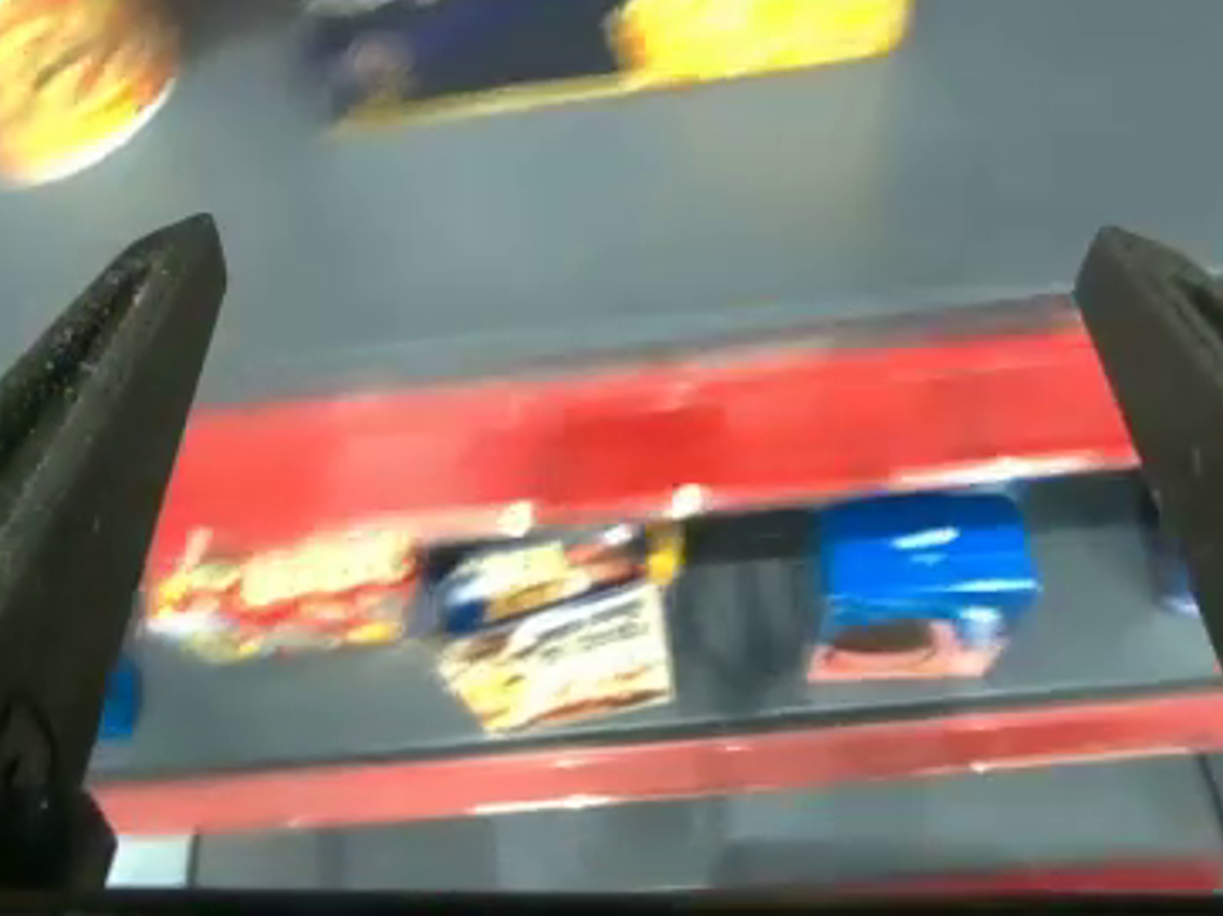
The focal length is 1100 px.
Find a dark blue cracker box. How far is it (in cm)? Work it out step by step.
Position in the image: (927, 572)
Opposite edges: (822, 586), (1035, 586)
Size in the image = 1035 - 822 = 213 px
Real size: about 9.6 cm
Depth = focal length * real size / size in the image = 1100 * 9.6 / 213 = 49.6 cm
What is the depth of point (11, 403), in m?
0.10
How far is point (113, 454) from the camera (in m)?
0.10
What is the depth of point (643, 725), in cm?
59.7
